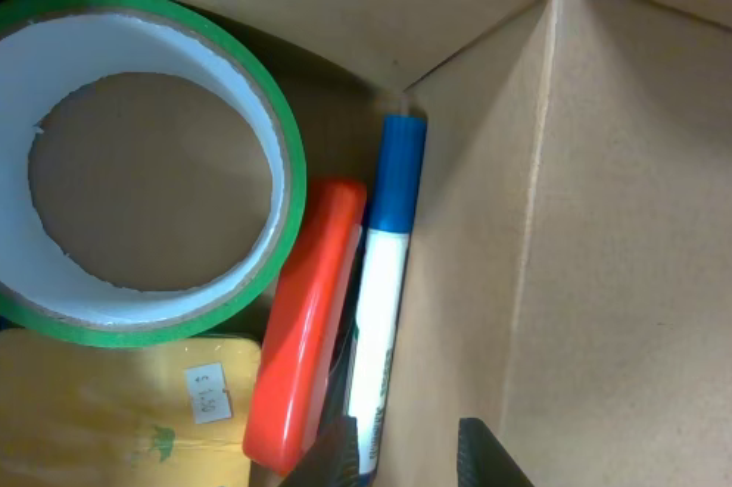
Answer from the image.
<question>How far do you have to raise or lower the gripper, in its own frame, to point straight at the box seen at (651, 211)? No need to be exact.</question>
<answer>up 4 centimeters</answer>
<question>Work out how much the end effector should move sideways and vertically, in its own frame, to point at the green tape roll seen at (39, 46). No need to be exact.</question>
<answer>left 9 centimeters, then up 7 centimeters</answer>
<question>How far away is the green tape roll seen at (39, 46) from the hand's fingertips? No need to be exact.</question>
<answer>13 centimeters</answer>
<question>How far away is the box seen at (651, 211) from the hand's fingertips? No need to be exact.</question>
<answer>8 centimeters</answer>
